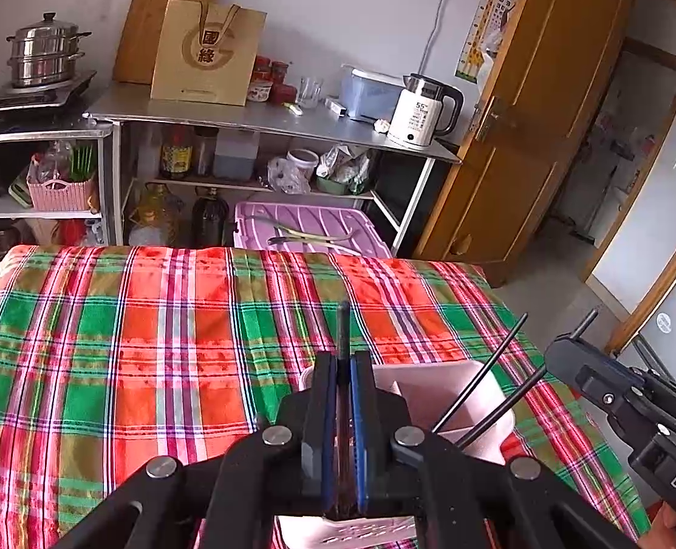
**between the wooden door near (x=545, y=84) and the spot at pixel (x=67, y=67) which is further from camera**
The wooden door near (x=545, y=84).

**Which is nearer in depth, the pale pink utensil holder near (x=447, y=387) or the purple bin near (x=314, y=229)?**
The pale pink utensil holder.

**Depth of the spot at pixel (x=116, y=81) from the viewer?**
1.026 m.

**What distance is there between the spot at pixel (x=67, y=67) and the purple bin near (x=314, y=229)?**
1.042 m.

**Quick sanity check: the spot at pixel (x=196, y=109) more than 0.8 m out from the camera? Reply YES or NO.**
YES.

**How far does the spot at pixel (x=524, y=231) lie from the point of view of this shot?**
1.786 m.

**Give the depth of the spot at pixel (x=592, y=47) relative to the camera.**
1.112 m.

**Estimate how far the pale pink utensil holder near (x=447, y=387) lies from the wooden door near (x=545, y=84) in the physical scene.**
1.417 m.

